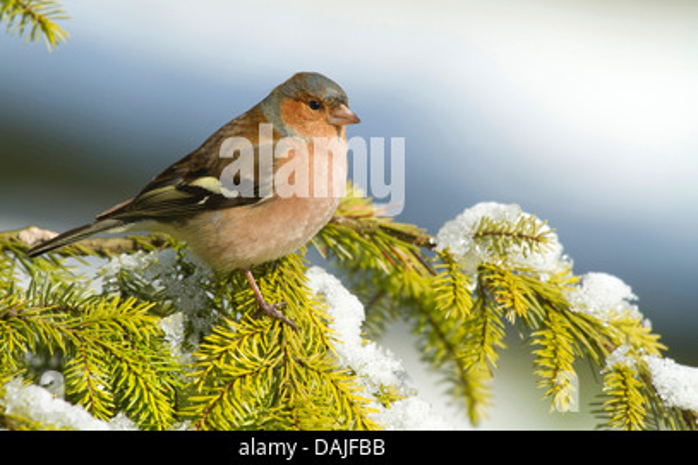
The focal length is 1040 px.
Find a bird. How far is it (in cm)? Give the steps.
Pixel: (246, 186)
Opposite edges: (30, 254), (359, 120)
Apparent size = √((359 - 30)² + (254 - 120)²) = 355 px
True size ≈ 14.5 cm
Depth = focal length × true size / apparent size = 1040 × 14.5 / 355 = 42.5 cm
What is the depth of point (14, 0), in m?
0.41
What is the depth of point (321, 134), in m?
0.45
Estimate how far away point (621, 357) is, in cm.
38.9
